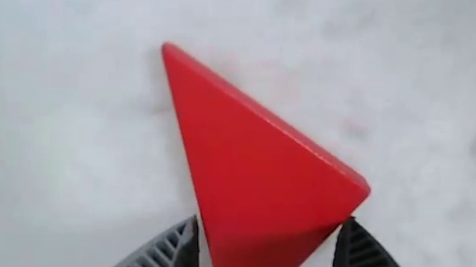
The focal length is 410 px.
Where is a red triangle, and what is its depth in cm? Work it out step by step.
Location: (273, 194)
Endpoints: (194, 188), (332, 155)
Size in pixels = √((332 − 194)² + (188 − 155)²) = 142 px
Real size ≈ 4.2 cm
Distance = focal length × real size / size in pixels = 410 × 4.2 / 142 = 12.1 cm
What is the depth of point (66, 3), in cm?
11.1
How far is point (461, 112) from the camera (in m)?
0.118
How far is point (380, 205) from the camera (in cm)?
13.1
